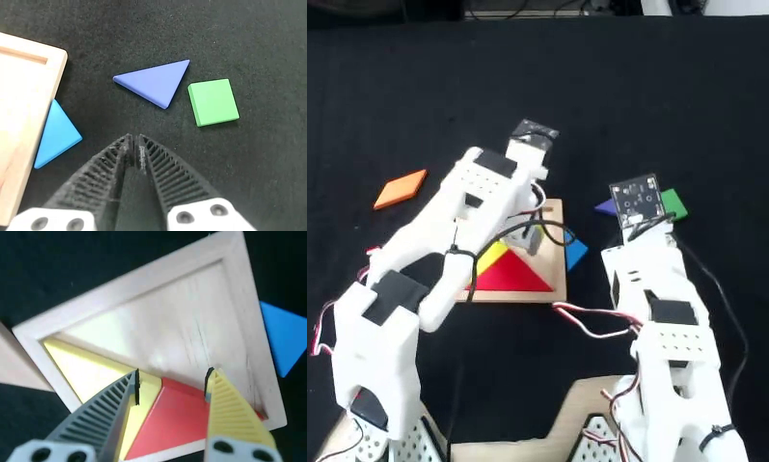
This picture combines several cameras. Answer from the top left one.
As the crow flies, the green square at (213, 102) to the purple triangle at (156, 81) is 0.050 meters.
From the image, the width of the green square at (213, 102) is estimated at 0.037 meters.
